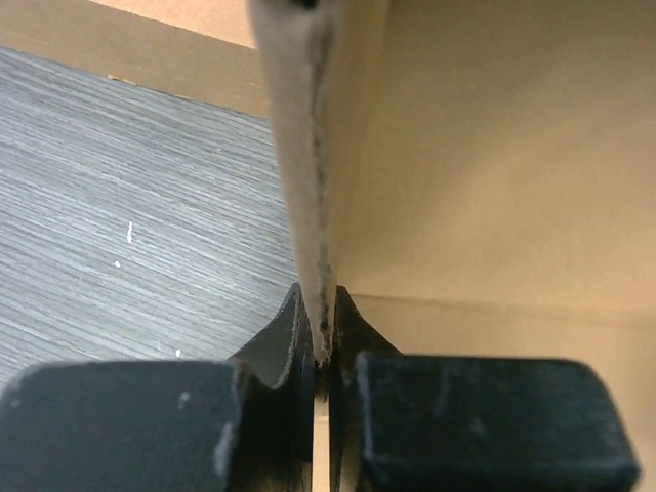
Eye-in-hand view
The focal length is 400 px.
Quick one: depth of the surface at (616, 240)? Roughly is fine.
Answer:
around 189mm
Camera distance of the surface at (235, 136)? Roughly is fine.
Answer:
around 212mm
What's the distance to the surface at (138, 118) from the camera position? Roughly is fine.
Answer:
around 214mm
Report the depth value at the surface at (46, 175). Roughly is fine.
Answer:
around 211mm
How far away does the surface at (146, 100) sit from the point where this was shot? Roughly is fine.
Answer:
around 215mm
